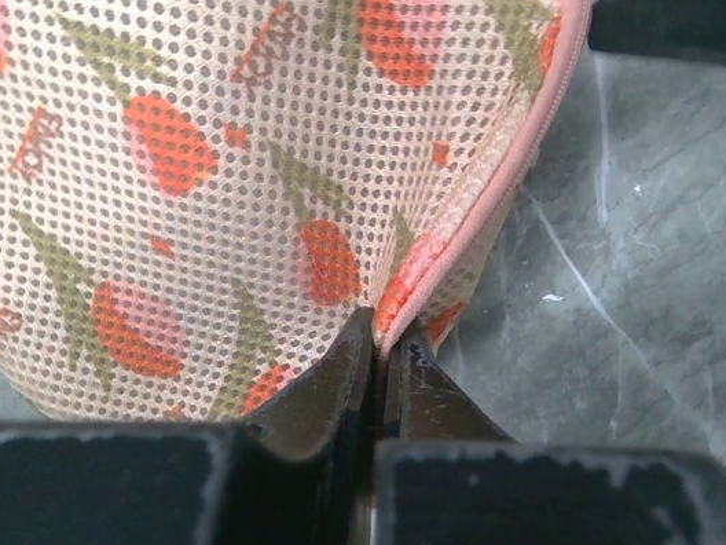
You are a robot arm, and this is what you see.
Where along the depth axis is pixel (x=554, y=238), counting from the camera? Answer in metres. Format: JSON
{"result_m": 0.191}
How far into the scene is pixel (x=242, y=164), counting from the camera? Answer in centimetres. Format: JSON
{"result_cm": 14.3}
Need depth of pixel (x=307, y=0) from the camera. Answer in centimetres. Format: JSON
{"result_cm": 13.2}
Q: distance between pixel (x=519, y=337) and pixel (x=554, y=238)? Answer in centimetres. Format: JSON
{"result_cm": 3.5}
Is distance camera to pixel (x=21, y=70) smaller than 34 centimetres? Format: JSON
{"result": true}
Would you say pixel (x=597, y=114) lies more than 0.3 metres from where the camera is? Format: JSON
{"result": false}
